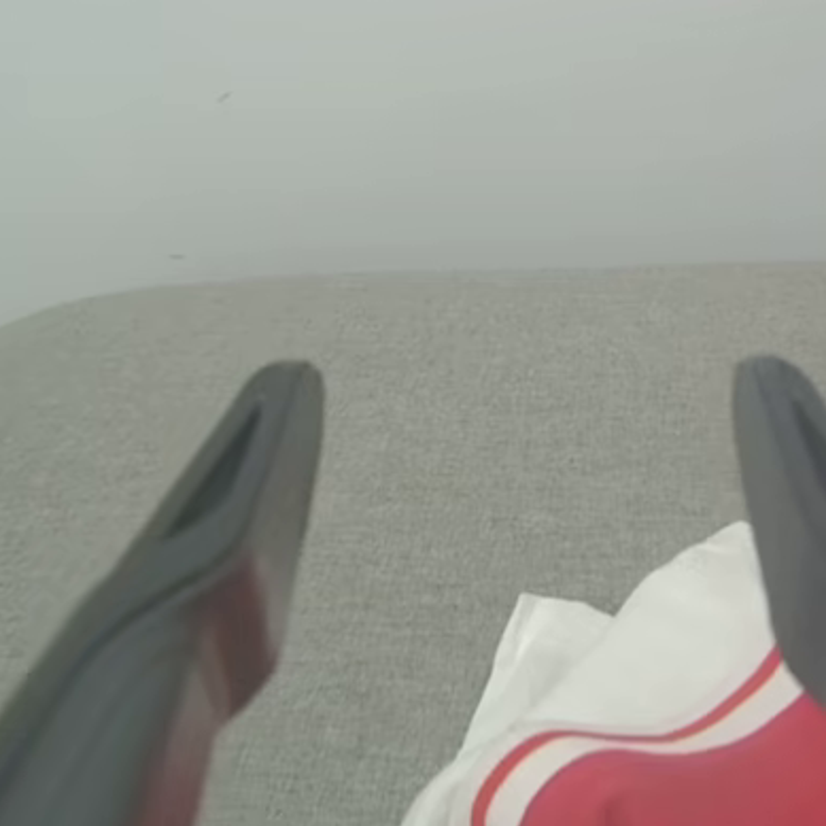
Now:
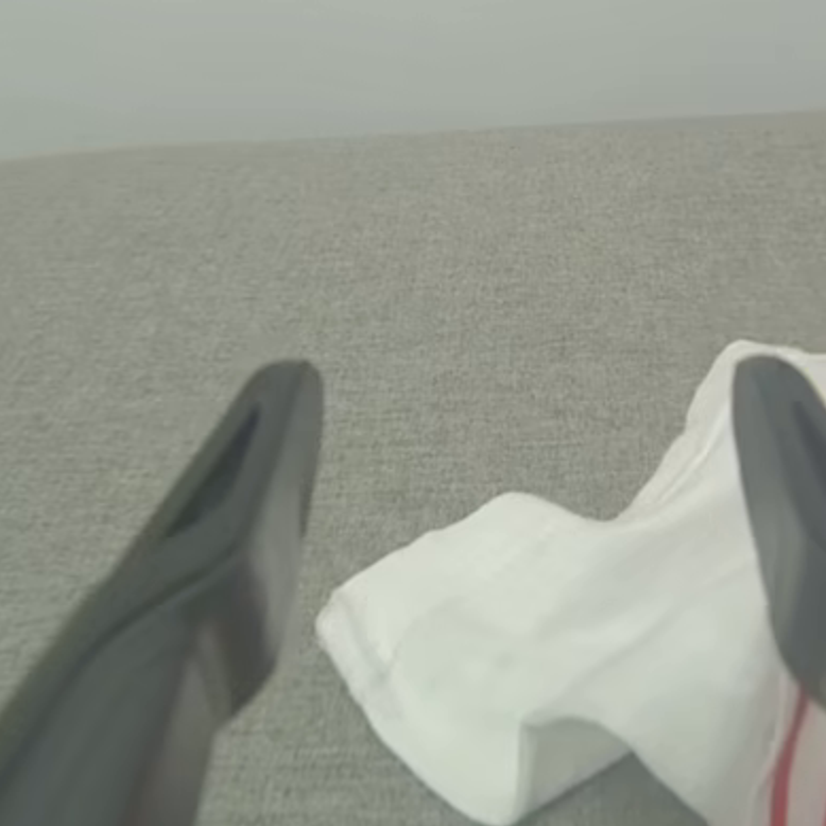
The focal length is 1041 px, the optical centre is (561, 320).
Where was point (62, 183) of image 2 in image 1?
[284, 309]
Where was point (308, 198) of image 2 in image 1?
[500, 331]
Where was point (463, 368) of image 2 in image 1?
[651, 492]
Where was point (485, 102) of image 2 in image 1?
[634, 236]
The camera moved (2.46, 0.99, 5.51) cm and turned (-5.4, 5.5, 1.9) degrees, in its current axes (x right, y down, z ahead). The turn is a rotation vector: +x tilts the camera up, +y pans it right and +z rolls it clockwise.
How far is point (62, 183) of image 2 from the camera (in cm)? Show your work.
Same point in image 1: (284, 309)
Lens distortion: small
Corrected for the turn = (284, 309) rotated by (5.4, -5.5, -1.9) degrees = (170, 220)
Disparity in x = 170 - 62 = 108 px
Pixels from centre = 170 - 561 = -391 px
Depth = (focal length × move right - pixels from centre × move ahead) / disparity = (1041 × 2.46 - (-391) × 5.51) / 108 = (2560.86 - (-2154.41)) / 108 = 4715.27 / 108 = 43.7 cm
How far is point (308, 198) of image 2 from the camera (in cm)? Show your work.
Same point in image 1: (500, 331)
Lens distortion: small
Corrected for the turn = (500, 331) rotated by (5.4, -5.5, -1.9) degrees = (397, 236)
Disparity in x = 397 - 308 = 89 px
Pixels from centre = 397 - 561 = -164 px
Depth = (focal length × move right - pixels from centre × move ahead) / disparity = (1041 × 2.46 - (-164) × 5.51) / 89 = (2560.86 - (-903.64)) / 89 = 3464.5 / 89 = 38.9 cm
